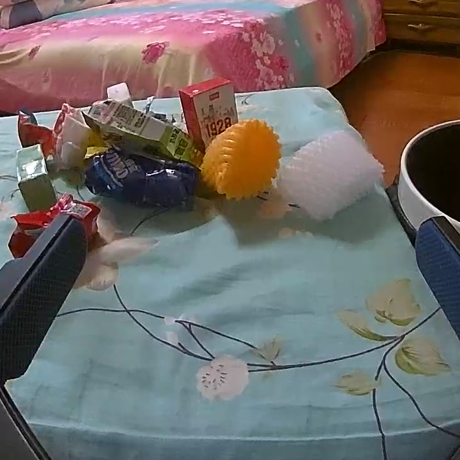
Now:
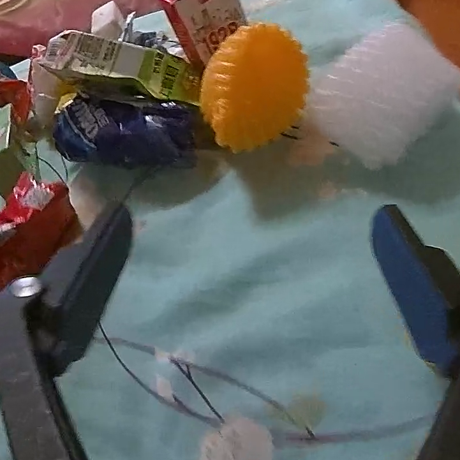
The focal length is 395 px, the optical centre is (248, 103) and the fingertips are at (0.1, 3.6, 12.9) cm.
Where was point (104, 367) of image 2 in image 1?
[125, 329]
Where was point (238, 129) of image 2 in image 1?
[233, 184]
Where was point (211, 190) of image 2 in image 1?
[204, 225]
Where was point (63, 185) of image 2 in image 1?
[97, 207]
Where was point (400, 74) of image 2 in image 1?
[340, 164]
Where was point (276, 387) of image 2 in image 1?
[251, 337]
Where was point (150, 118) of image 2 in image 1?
[170, 170]
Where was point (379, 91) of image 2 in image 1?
[325, 173]
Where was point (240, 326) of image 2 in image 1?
[226, 303]
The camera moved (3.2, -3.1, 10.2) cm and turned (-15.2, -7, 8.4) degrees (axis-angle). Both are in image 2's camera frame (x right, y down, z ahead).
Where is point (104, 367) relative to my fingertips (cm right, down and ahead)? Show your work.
Match in image 1: (125, 329)
Lens distortion: too large to triangulate
Depth ≈ 13.6 cm
Right of the camera ≈ -6.3 cm
Down from the camera ≈ 11.6 cm
Offset = (right, down, depth) − fingertips = (-6.3, 11.6, 13.6) − (0.1, 3.6, 12.9) = (-6.4, 8.0, 0.7) cm
Between the fingers? no
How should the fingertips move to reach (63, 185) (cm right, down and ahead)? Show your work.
Match in image 1: (97, 207)
Lens distortion: large, but it has little effect on this depth
With the camera's turn undone = (97, 207) rotated by (15.2, 7, -8.4) degrees = (163, 114)
Parallax in x = 163 − 63 = 100 px
Pixels from centre = 163 − 248 = -85 px
Depth = (focal length × move right − pixels from centre × move ahead) ÷ parallax = (395 × 3.2 − (-85) × 10.2) ÷ 100 = (1264 − (-867)) ÷ 100 = 2131 ÷ 100 = 21.3 cm
Right of the camera ≈ -11.0 cm
Down from the camera ≈ 4.9 cm
Offset = (right, down, depth) − fingertips = (-11.0, 4.9, 21.3) − (0.1, 3.6, 12.9) = (-11.1, 1.3, 8.4) cm
Between the fingers? no
